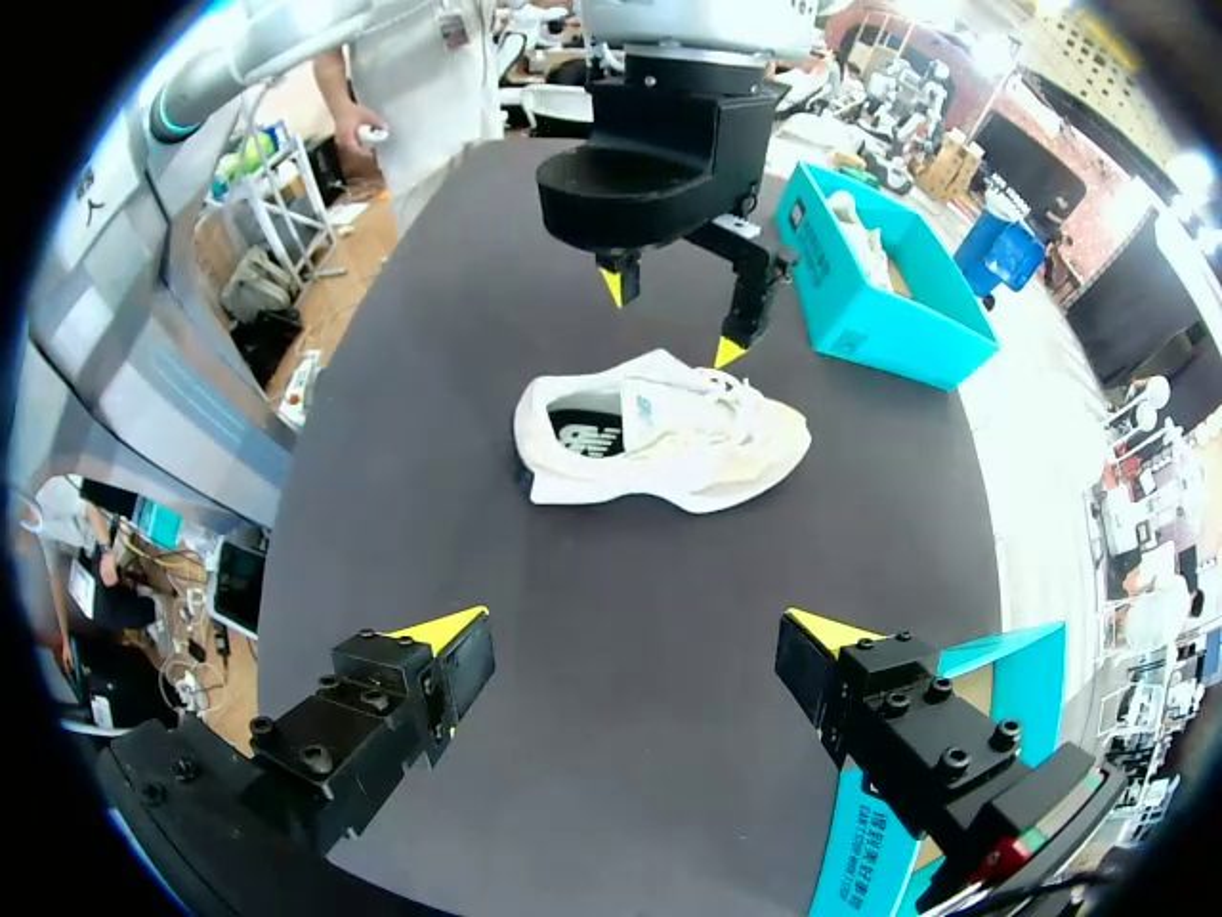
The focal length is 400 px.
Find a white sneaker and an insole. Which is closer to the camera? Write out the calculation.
White sneaker: at (673, 430), depth ≈ 31.6 cm
Insole: at (592, 434), depth ≈ 36.0 cm
Depths: 31.6 < 36.0
Closer to the camera: white sneaker
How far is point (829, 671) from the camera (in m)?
0.078
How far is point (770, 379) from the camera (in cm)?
47.1
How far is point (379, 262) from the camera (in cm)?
143.4
